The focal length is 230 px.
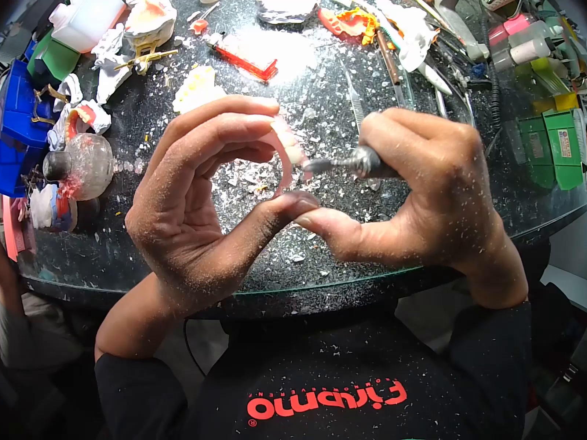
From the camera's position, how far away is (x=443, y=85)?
0.568 ft

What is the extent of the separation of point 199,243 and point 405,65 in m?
0.247

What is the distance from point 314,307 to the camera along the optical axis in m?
0.228

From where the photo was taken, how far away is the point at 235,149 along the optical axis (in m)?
0.121

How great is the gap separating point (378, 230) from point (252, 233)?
0.063m

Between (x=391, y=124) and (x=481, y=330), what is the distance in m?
0.250

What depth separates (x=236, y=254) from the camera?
109 mm

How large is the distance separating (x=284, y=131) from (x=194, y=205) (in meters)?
0.072

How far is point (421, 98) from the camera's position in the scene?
196 millimetres

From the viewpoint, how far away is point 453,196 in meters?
0.084

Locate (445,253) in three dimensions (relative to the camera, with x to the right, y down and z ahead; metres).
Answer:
(0.084, 0.019, 0.103)

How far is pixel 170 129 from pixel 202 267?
0.070 meters

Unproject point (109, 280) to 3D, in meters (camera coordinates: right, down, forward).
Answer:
(-0.241, 0.081, 0.215)

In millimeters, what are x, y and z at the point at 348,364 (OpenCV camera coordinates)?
(58, 155, 200)

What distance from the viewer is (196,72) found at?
165mm

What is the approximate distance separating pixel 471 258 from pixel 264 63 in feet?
0.787

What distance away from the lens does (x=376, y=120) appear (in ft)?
0.331

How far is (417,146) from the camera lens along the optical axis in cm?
8.5
